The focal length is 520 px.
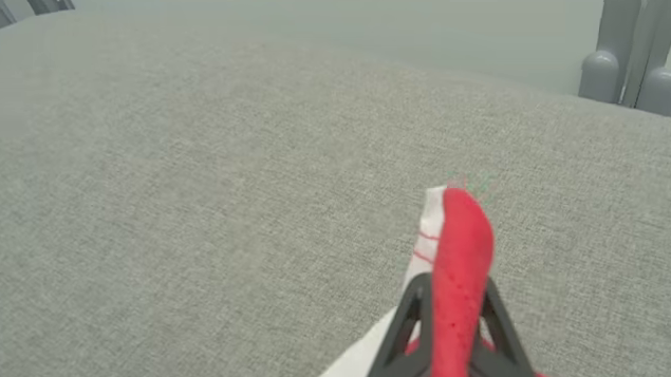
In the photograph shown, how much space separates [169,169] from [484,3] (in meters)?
0.445

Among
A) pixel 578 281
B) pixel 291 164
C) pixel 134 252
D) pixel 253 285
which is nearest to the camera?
pixel 578 281

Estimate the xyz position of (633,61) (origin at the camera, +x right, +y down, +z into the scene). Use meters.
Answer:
(0.317, -0.138, 0.529)

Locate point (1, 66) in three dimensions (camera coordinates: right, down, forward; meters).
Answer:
(-0.250, -0.091, 0.448)

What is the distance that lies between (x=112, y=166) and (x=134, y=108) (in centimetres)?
5.8

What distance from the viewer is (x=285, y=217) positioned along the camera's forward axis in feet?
0.833

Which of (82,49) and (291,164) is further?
(82,49)

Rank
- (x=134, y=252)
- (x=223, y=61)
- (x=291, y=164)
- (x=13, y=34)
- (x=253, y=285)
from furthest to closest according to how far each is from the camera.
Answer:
(x=13, y=34)
(x=223, y=61)
(x=291, y=164)
(x=134, y=252)
(x=253, y=285)

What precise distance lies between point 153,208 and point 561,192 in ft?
0.655

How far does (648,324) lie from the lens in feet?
0.571

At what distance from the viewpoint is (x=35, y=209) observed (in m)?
0.295

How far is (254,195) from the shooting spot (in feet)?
0.883

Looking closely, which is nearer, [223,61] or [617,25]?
[223,61]

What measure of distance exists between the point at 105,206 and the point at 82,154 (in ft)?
0.178

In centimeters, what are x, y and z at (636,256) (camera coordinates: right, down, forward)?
(12.4, 2.7, 19.8)

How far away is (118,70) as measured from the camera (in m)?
0.402

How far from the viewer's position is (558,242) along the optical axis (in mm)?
211

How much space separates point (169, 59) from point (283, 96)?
112 millimetres

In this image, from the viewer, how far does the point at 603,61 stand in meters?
0.545

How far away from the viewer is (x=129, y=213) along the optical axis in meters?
0.277

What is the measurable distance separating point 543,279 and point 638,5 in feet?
1.413

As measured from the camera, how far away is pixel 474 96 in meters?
0.321

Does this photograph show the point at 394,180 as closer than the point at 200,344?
No
